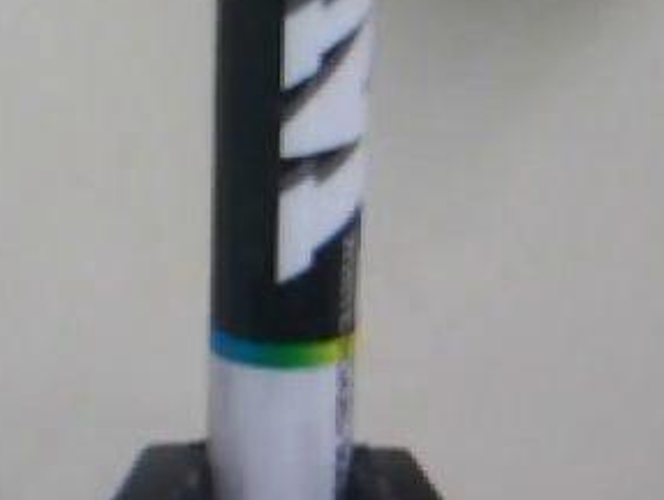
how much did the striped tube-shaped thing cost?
i can't tell what it cost from a photo.
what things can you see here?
a black and white cylinder, dark gripper fingers, a pale surface
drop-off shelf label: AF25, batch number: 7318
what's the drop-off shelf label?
the drop-off shelf label is AF25.
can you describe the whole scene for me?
a black and white cylinder with bold white lettering stands upright in the frame, with a blue-to-yellow band around it. two dark gripper tips show at the bottom edge on either side of it. the background is a plain, pale, slightly blurry surface.
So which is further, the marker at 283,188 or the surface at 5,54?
the surface at 5,54
